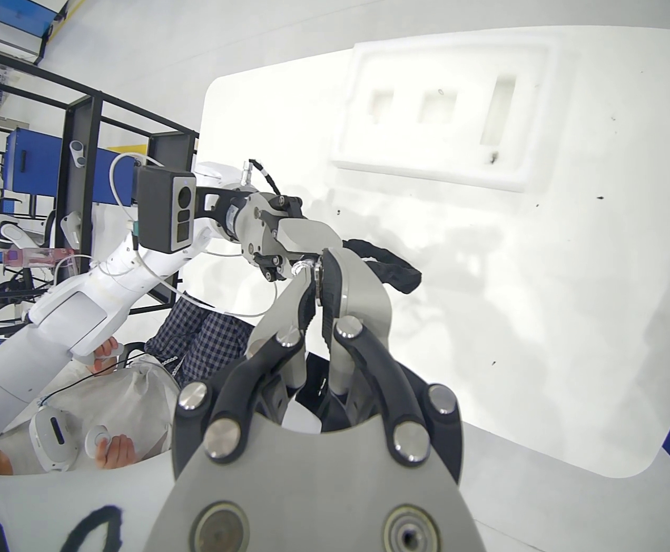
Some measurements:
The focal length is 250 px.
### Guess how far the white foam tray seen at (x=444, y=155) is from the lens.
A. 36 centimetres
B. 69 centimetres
A. 36 centimetres

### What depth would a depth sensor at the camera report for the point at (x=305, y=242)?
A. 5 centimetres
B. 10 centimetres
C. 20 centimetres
C. 20 centimetres

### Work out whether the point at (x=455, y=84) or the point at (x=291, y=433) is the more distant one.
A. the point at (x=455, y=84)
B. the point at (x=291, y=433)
A. the point at (x=455, y=84)

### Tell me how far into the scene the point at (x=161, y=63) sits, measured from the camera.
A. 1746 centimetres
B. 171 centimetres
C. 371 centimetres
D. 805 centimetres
B. 171 centimetres

